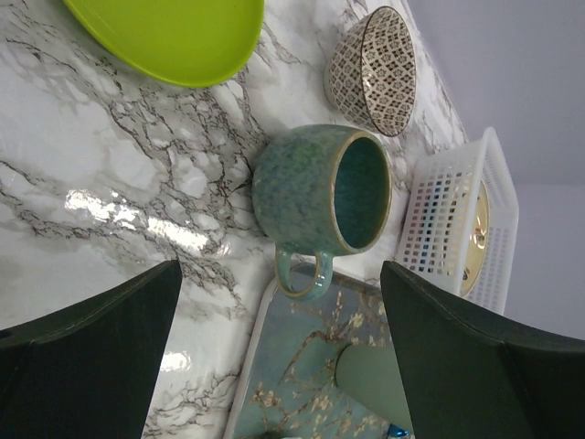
[INFO] further back: the surface at [356, 369] or the surface at [506, 384]: The surface at [356, 369]
[INFO] camera depth of the surface at [399, 298]: 0.125 m
[INFO] the surface at [106, 243]/the surface at [26, 48] closer to camera: The surface at [26, 48]
[INFO] the surface at [98, 56] camera distance: 0.200 m
[INFO] the surface at [471, 343] camera range: 0.074 m
[INFO] distance from the surface at [506, 384] to the surface at [399, 298]: 0.063 m
